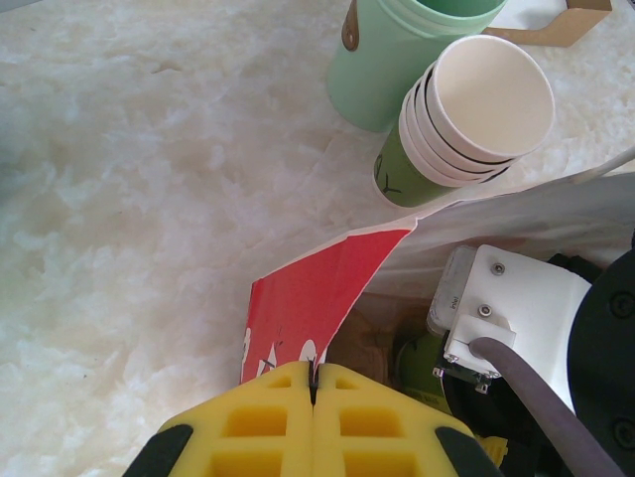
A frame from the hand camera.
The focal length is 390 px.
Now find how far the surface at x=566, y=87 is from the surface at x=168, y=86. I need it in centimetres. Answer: about 46.3 centimetres
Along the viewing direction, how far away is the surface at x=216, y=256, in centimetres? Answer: about 35.2 centimetres
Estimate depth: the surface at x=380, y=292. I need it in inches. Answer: about 12.0 inches
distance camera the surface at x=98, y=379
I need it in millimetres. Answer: about 313 millimetres
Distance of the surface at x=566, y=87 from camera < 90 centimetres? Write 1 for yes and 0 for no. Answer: 1
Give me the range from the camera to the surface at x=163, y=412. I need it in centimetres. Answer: about 31.6 centimetres
